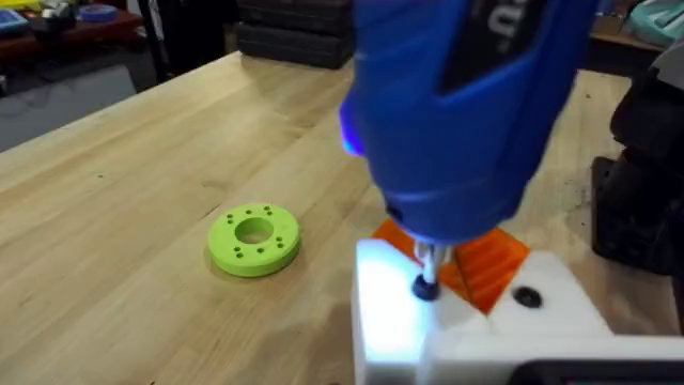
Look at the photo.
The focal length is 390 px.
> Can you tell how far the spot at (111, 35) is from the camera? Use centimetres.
135.0 cm.
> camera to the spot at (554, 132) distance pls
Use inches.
23.8 in, roughly.
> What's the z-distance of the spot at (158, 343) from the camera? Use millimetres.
Its depth is about 306 mm.
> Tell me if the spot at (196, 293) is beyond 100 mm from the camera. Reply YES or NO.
YES
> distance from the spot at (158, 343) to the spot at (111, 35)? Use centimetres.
The distance is about 140.1 cm.
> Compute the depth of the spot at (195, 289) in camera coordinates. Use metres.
Depth: 0.348 m.
